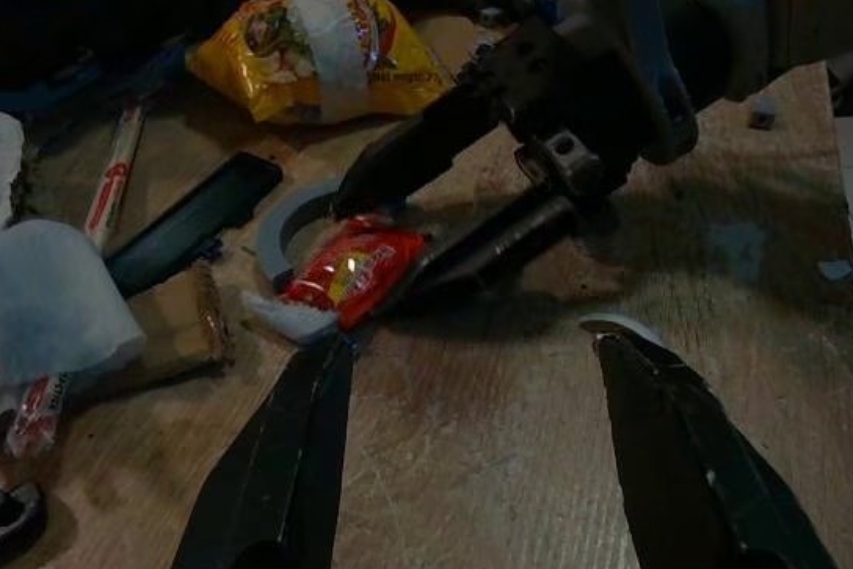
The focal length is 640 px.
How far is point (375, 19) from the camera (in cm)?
30.3
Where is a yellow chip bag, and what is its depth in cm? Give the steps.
Position in the image: (320, 44)
Endpoints: (190, 71), (423, 41)
Apparent span = √((423 − 190)² + (71 − 41)²) = 235 px
Physical span ≈ 11.2 cm
Depth = focal length × physical span ÷ apparent span = 640 × 11.2 ÷ 235 = 30.5 cm
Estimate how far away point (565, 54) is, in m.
0.20
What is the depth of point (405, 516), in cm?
18.7
